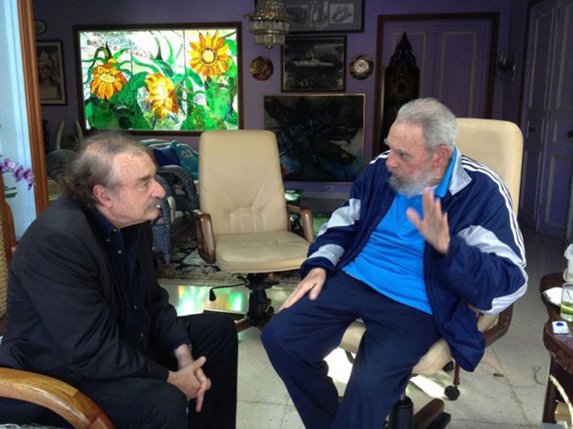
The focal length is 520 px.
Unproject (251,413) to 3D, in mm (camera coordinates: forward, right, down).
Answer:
(2010, -136, 772)

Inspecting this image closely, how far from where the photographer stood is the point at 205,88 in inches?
265

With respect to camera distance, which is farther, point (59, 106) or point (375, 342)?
point (59, 106)

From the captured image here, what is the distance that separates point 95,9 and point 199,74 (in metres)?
1.64

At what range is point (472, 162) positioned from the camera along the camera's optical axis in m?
1.72

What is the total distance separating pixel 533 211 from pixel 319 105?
2783 mm

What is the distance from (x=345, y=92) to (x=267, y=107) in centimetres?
100

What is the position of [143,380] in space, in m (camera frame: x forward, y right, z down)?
(1.30, -0.36, 0.42)

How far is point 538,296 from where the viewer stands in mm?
3266

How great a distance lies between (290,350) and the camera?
5.31ft

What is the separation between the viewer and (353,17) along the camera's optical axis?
6.29 meters

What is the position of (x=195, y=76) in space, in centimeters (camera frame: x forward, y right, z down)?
(670, -118, -179)

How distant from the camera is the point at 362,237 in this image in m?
1.84

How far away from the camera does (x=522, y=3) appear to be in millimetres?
5496

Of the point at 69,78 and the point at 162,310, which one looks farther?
the point at 69,78

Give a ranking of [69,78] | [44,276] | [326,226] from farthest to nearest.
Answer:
1. [69,78]
2. [326,226]
3. [44,276]

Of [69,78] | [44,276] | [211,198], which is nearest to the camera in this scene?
[44,276]

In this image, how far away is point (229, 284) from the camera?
347 centimetres

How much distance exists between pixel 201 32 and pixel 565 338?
20.4 ft

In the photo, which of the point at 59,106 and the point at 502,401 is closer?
the point at 502,401

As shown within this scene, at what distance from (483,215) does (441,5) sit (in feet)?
17.3

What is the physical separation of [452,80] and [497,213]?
5.13m

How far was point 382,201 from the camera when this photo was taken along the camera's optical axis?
1.83 metres
